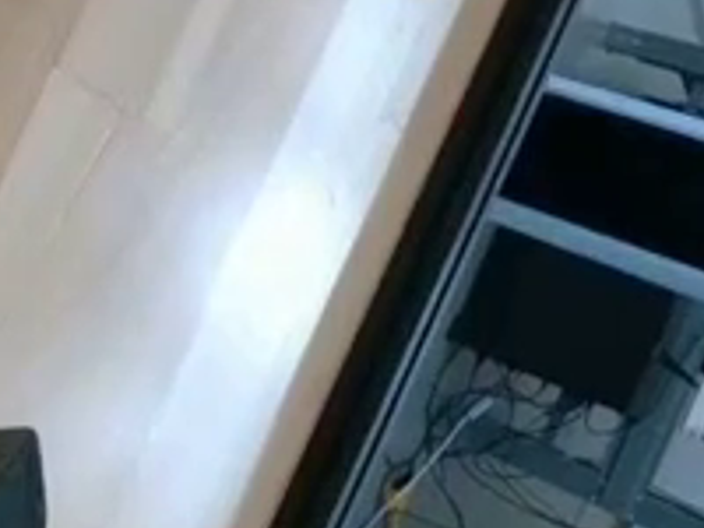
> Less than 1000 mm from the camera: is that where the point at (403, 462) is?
no
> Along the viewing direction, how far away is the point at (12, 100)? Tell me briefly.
Relative to the camera, the point at (12, 100) sits at a depth of 9.1 in.
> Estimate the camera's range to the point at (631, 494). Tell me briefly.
The point at (631, 494) sits 120.5 in from the camera.
